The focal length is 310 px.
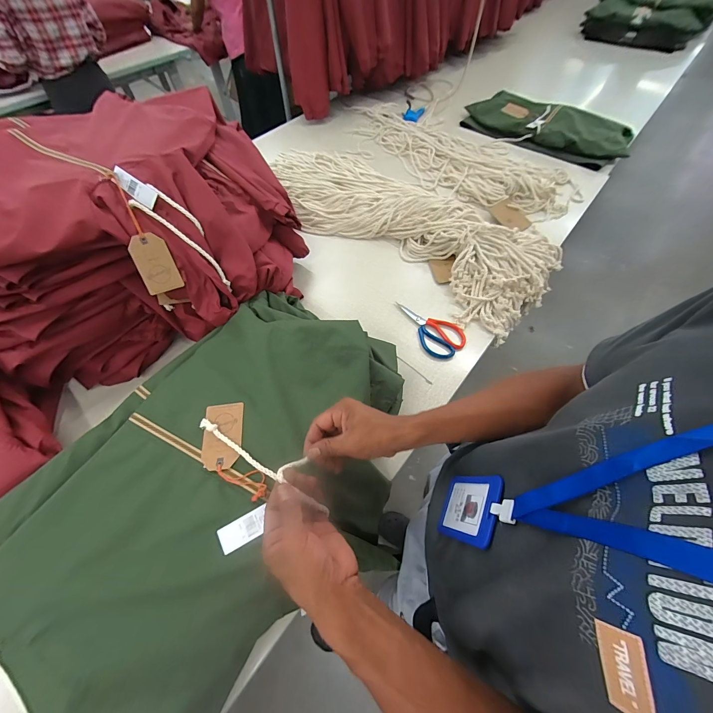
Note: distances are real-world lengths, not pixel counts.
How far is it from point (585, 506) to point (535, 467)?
0.166ft

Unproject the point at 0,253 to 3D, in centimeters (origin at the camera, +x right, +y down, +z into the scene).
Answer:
(-52.6, -15.3, 45.4)

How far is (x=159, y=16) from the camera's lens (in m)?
1.846

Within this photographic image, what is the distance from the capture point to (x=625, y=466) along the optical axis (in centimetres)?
18.4

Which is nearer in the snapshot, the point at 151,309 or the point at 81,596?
the point at 81,596

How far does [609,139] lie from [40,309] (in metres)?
1.822

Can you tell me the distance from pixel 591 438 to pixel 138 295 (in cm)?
71.7

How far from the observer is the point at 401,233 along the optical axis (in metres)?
0.885

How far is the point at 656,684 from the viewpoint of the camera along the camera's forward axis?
0.447ft

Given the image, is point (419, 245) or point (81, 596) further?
point (419, 245)

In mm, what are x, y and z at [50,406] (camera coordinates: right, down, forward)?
(-576, 93, 579)

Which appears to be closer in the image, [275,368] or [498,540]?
[498,540]

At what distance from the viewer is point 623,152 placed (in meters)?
1.165

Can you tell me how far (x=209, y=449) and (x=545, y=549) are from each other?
430 millimetres

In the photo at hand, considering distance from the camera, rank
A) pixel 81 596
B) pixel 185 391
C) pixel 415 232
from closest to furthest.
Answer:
pixel 81 596 → pixel 185 391 → pixel 415 232

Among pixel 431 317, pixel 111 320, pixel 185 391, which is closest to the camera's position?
pixel 185 391

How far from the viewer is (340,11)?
3.371ft

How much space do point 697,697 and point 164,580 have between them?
467 mm

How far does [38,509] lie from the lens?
0.415 metres

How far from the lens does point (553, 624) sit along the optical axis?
19.3 centimetres

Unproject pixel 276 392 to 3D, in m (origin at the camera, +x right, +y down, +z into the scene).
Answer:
(-0.130, 0.059, 0.502)

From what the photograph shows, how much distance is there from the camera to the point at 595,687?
16.0cm

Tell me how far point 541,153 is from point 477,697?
152.4cm
